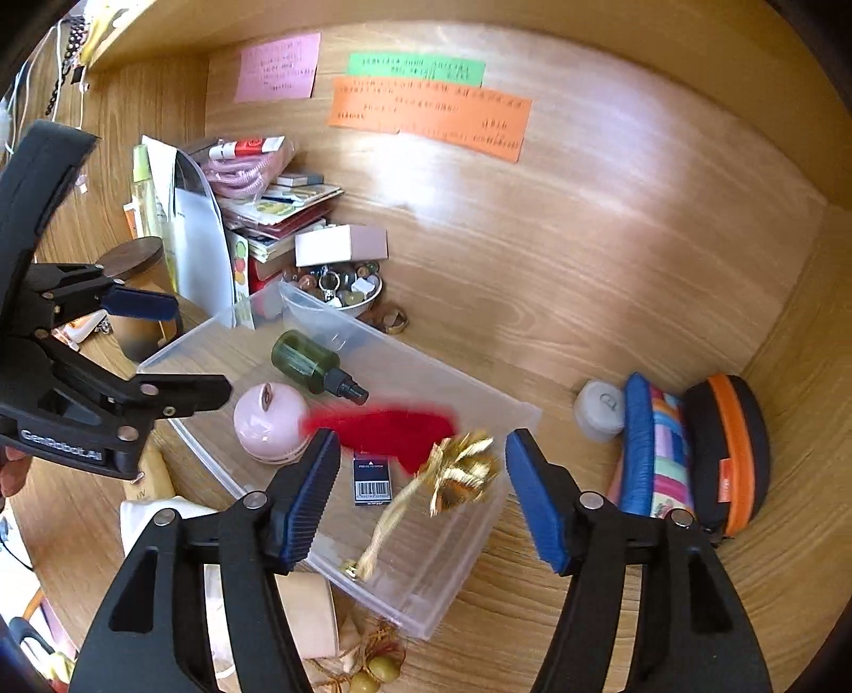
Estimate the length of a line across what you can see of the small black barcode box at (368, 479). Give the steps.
True size ~ 2.8 cm
Edge pixels: (352, 479), (391, 479)
Apparent size = 391 - 352 = 39 px
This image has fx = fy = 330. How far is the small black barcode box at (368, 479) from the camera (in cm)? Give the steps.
Distance from the camera = focal length * true size / apparent size = 330 * 2.8 / 39 = 23.7 cm
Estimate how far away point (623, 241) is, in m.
0.243
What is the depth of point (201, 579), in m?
0.056
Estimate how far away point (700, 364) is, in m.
0.256
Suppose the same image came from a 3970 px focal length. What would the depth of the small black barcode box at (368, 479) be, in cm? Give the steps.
Distance from the camera = focal length * true size / apparent size = 3970 * 2.8 / 39 = 285.0 cm
